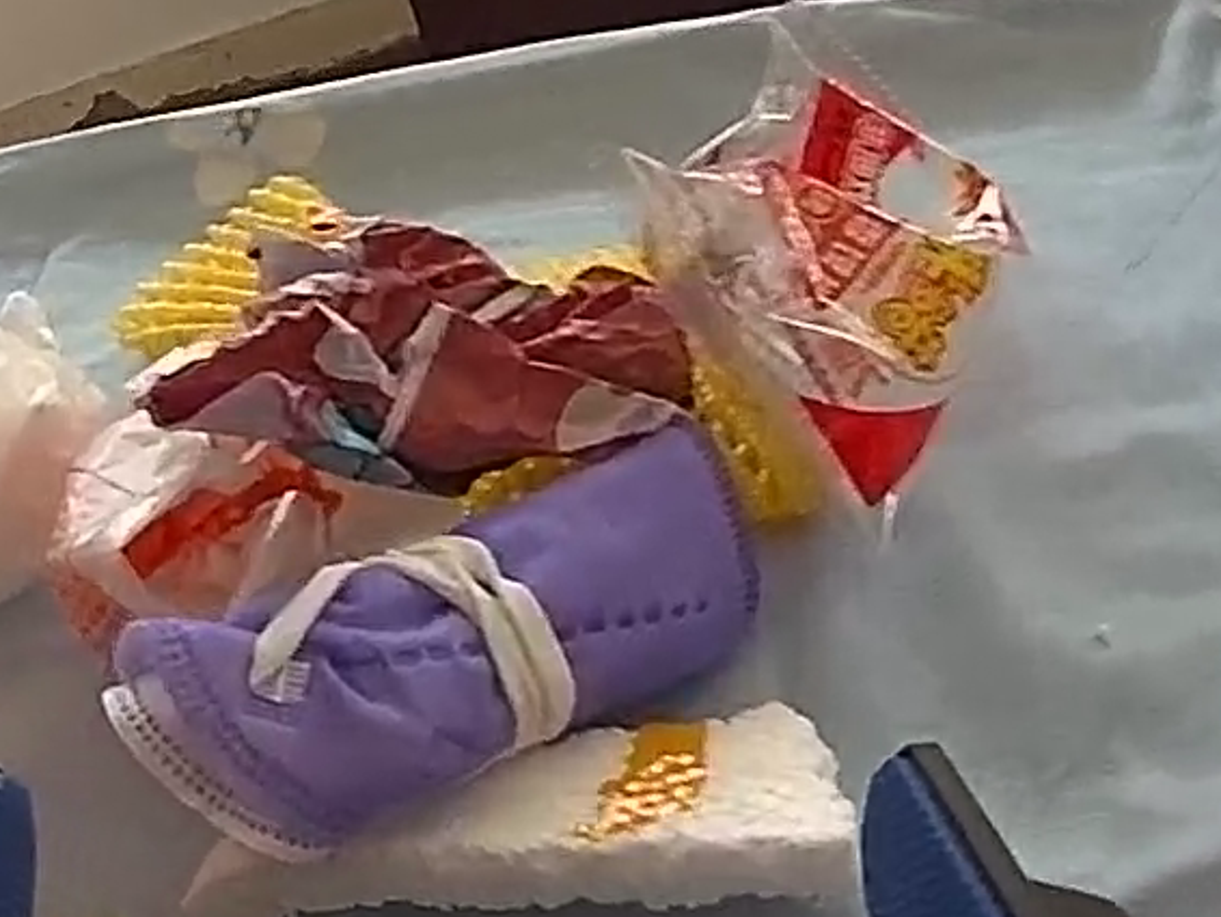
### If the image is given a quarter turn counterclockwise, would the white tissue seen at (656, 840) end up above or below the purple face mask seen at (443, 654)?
Above

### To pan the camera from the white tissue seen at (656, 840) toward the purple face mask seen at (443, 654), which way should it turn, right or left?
Left

